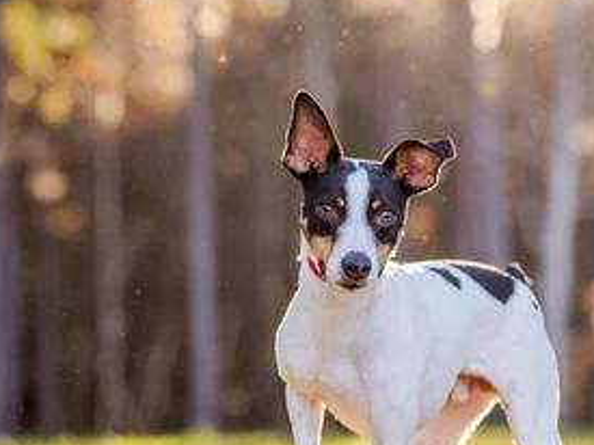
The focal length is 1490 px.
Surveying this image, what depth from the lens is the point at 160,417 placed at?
38.8m

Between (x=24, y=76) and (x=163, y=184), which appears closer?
(x=24, y=76)

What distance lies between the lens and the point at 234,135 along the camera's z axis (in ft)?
109

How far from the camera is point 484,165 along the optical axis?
23.9m

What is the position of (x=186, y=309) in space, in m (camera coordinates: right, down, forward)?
(-2.78, 2.21, 37.50)

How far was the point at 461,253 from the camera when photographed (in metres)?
25.7

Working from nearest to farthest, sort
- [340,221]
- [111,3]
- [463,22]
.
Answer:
[340,221]
[463,22]
[111,3]

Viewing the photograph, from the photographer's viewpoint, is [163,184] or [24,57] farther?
[163,184]

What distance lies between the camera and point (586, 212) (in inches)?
1470

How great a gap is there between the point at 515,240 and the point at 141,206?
31.3 feet

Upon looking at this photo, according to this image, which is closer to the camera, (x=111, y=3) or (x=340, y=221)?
(x=340, y=221)

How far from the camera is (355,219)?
18.0ft

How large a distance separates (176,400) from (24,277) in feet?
19.6

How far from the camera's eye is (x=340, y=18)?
2733 cm

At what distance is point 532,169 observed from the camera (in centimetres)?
3430

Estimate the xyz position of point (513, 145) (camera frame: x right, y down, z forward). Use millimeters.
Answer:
(4548, -1611, 31356)

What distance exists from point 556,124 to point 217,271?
1333 cm

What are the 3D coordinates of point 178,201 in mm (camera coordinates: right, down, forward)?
(-2800, -480, 35134)

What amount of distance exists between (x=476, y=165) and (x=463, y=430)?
1763 centimetres

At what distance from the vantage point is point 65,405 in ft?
129

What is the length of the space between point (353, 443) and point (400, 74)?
1102 cm

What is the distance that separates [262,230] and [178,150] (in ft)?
8.85

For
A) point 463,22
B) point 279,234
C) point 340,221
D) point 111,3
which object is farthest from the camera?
point 279,234
